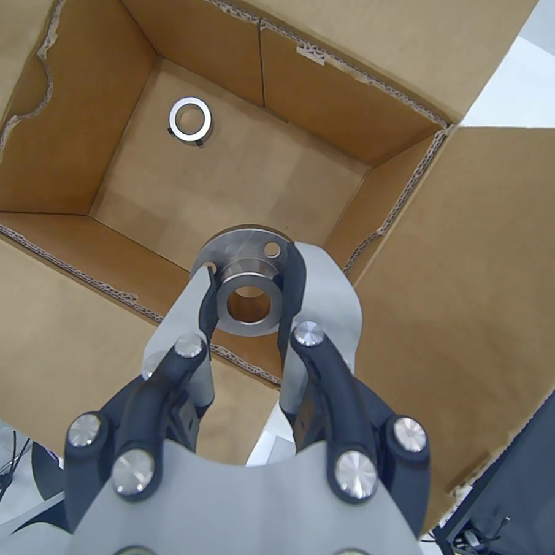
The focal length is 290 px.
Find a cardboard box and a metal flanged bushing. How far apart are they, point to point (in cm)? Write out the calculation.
Cardboard box: pixel (27, 86), depth ~ 22.0 cm
Metal flanged bushing: pixel (248, 259), depth ~ 12.8 cm
Gap across the image ~ 22.6 cm
Depth gap = 22.0 - 12.8 = 9.2 cm
Total distance = sqrt(gap across the image**2 + depth gap**2) = sqrt(22.6**2 + 9.2**2) = 24.4 cm
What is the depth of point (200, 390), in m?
0.088
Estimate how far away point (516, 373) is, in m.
0.123
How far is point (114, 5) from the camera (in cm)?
24.5
